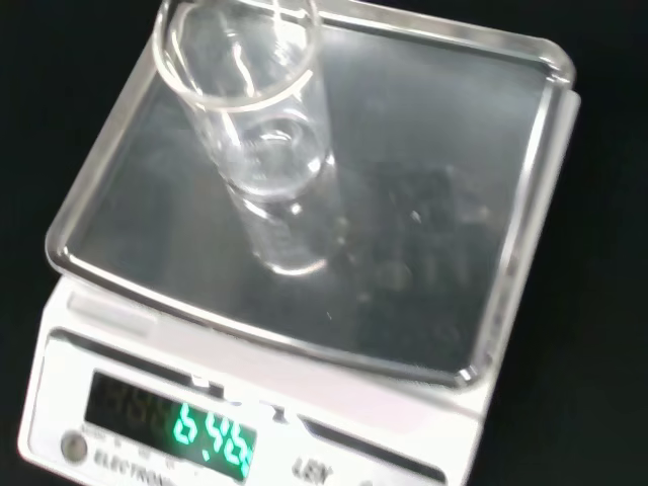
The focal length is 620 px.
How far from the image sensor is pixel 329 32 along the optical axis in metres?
0.288

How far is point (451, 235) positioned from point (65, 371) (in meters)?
0.175

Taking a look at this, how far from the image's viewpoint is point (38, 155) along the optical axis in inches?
13.93

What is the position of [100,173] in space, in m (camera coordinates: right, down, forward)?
(-0.098, -0.031, 0.270)

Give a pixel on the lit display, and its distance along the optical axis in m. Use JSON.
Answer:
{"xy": [207, 436], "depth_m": 0.259}

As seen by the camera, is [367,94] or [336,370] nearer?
[336,370]

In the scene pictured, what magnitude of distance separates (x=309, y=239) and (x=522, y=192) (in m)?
0.089

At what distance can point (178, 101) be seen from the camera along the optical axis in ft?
0.916

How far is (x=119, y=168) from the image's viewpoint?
10.67 inches

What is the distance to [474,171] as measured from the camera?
258 mm

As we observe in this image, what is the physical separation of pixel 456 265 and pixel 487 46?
0.333 ft

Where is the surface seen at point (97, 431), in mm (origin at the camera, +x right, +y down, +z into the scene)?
(-100, 82, 272)

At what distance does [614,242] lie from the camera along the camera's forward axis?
312 mm

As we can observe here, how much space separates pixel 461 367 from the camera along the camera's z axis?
0.749 feet

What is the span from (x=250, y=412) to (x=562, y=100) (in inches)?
7.22

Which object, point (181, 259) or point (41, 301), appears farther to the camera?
point (41, 301)

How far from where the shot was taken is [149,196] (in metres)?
0.266

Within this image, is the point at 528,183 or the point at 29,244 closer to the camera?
the point at 528,183
